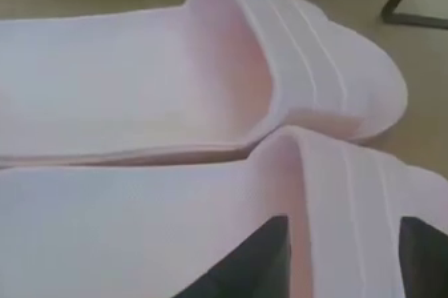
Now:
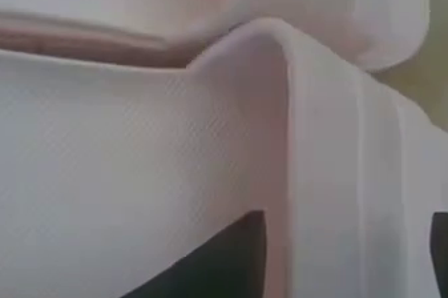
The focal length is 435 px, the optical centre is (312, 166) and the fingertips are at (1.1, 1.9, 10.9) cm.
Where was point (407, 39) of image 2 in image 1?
[392, 110]
